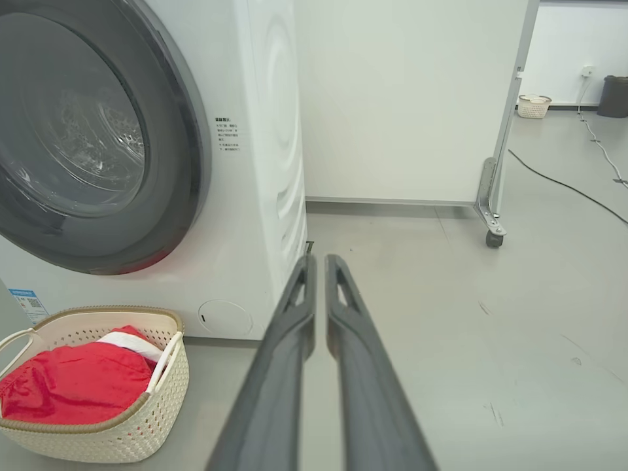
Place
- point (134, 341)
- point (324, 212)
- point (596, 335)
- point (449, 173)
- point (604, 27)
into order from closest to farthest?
1. point (134, 341)
2. point (596, 335)
3. point (449, 173)
4. point (324, 212)
5. point (604, 27)

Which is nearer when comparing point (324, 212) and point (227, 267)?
point (227, 267)

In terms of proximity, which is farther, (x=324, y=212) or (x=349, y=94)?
(x=324, y=212)

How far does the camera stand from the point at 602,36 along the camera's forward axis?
7.572 feet

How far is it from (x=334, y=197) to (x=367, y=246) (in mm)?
220

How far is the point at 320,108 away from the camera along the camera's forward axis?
967mm

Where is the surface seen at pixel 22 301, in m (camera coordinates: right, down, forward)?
(-0.612, 0.137, 0.640)

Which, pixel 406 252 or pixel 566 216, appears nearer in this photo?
pixel 406 252

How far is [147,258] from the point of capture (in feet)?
1.617

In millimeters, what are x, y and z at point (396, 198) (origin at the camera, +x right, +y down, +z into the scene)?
(276, -124, 1095)

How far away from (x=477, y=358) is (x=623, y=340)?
0.328 meters

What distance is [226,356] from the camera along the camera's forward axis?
644 millimetres

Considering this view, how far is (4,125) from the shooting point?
49.6 centimetres

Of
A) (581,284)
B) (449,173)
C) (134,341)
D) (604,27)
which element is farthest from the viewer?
(604,27)

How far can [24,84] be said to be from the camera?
469 mm

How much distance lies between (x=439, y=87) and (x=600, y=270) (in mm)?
667

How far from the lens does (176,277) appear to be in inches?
22.24

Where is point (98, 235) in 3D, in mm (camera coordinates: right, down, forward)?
(-342, -1, 502)

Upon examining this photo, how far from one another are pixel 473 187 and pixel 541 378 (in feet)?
2.068

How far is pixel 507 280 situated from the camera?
0.841m

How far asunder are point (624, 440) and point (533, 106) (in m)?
2.536

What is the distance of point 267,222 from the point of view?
0.511 metres

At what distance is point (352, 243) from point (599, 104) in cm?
270.1
